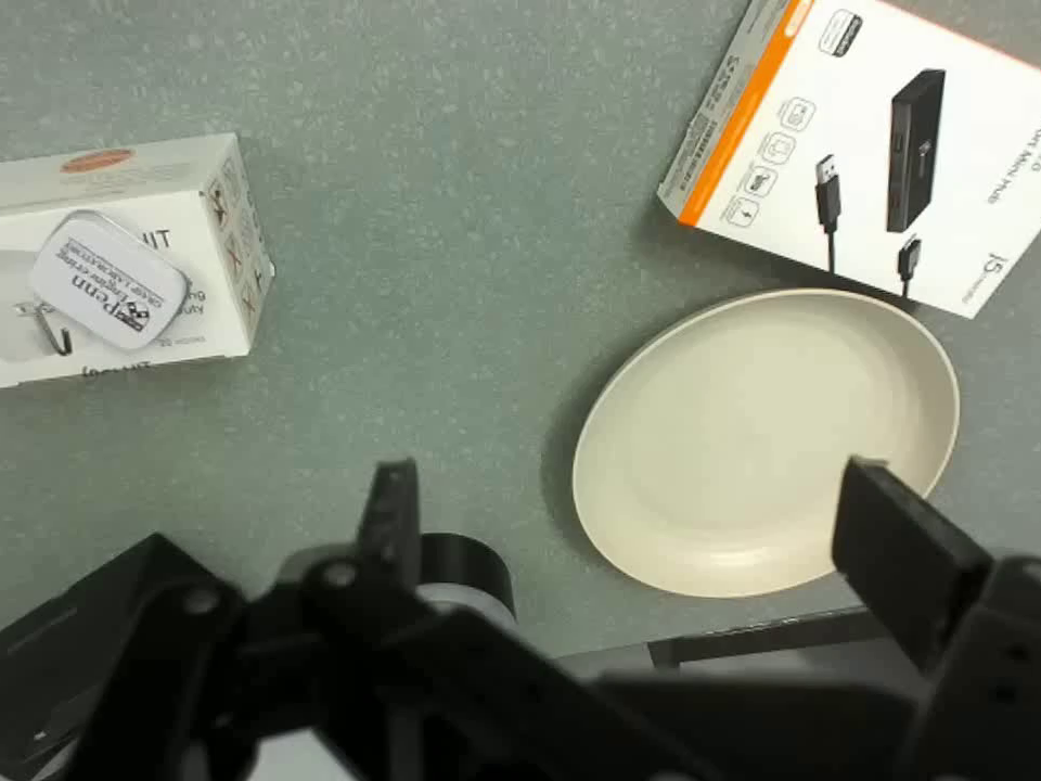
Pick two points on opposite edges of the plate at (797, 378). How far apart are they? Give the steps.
Physical size ≈ 24.9 cm
Edges: (612, 561), (911, 317)
Size in pixels = sqrt((911 - 612)^2 + (561 - 317)^2) = 386 px
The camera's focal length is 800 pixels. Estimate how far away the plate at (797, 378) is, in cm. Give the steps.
Distance = focal length * physical size / size in pixels = 800 * 24.9 / 386 = 51.6 cm
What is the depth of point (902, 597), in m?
0.14
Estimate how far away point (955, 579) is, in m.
0.12
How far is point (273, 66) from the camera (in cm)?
40.8
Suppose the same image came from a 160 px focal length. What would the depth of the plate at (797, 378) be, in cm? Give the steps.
Distance = focal length * physical size / size in pixels = 160 * 24.9 / 386 = 10.3 cm
